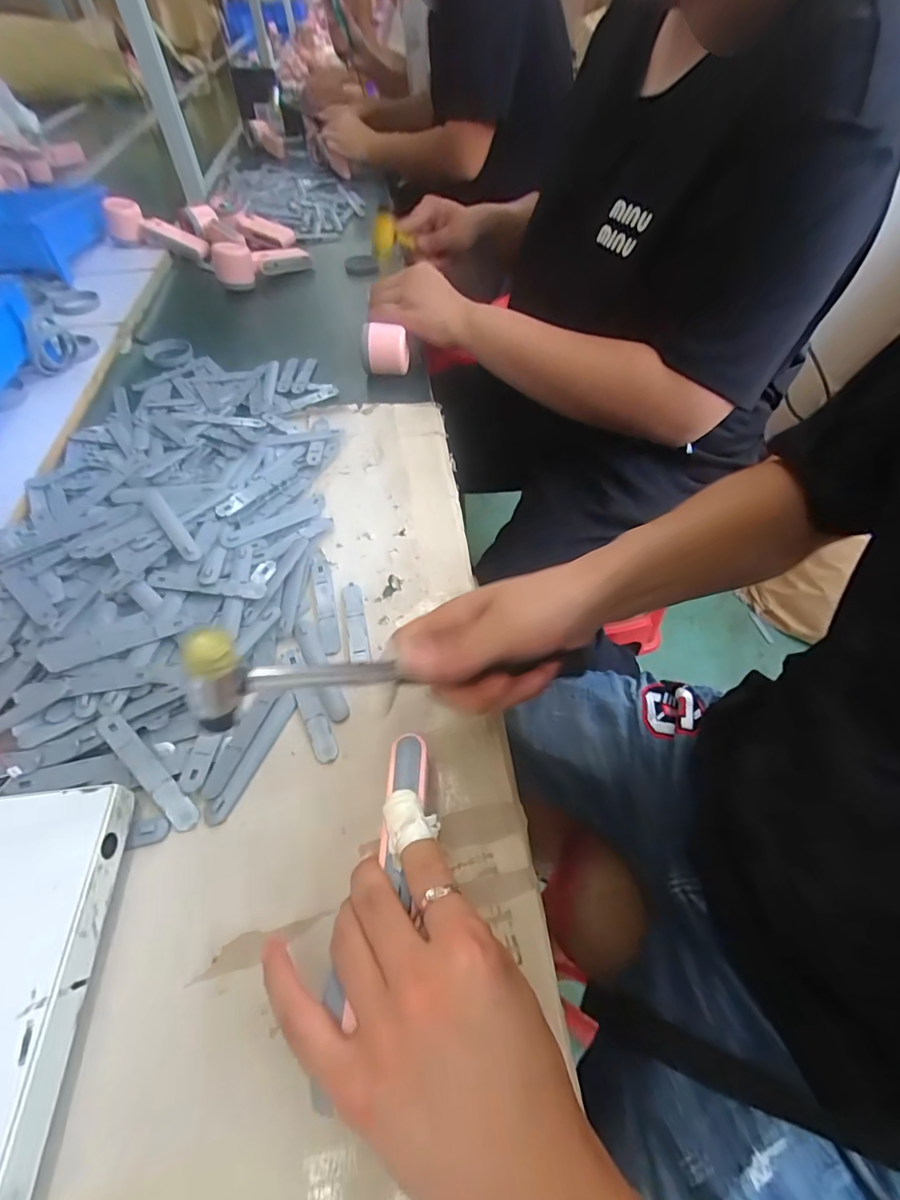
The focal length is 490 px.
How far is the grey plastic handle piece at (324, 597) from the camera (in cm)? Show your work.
Opposite edges: (318, 550), (332, 656)
Physical size: about 9.1 cm
Apparent size = sqrt((332 - 318)^2 + (656 - 550)^2) = 107 px
Distance = focal length * physical size / apparent size = 490 * 9.1 / 107 = 41.7 cm
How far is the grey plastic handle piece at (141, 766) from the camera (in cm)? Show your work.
Opposite edges: (104, 715), (193, 828)
Physical size: about 9.4 cm
Apparent size = sqrt((193 - 104)^2 + (828 - 715)^2) = 144 px
Distance = focal length * physical size / apparent size = 490 * 9.4 / 144 = 32.0 cm
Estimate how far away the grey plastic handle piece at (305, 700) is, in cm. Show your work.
Opposite edges: (287, 646), (331, 763)
Physical size: about 9.3 cm
Apparent size = sqrt((331 - 287)^2 + (763 - 646)^2) = 125 px
Distance = focal length * physical size / apparent size = 490 * 9.3 / 125 = 36.5 cm
